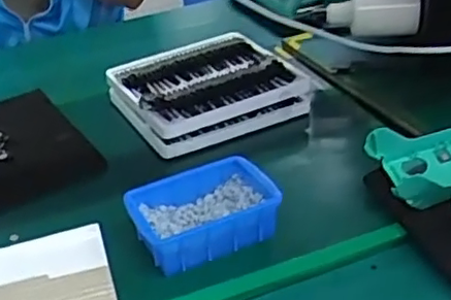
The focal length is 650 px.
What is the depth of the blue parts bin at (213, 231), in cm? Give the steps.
Endpoints: (139, 238), (277, 186)
Actual span ≈ 15.9 cm
Span in pixels = √((277 - 139)² + (238 - 186)²) = 147 px
Distance from the camera = focal length × actual span / span in pixels = 650 × 15.9 / 147 = 70.3 cm
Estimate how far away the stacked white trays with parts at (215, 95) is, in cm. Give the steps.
Endpoints: (127, 121), (301, 66)
Actual span ≈ 26.3 cm
Span in pixels = √((301 - 127)² + (121 - 66)²) = 182 px
Distance from the camera = focal length × actual span / span in pixels = 650 × 26.3 / 182 = 93.9 cm
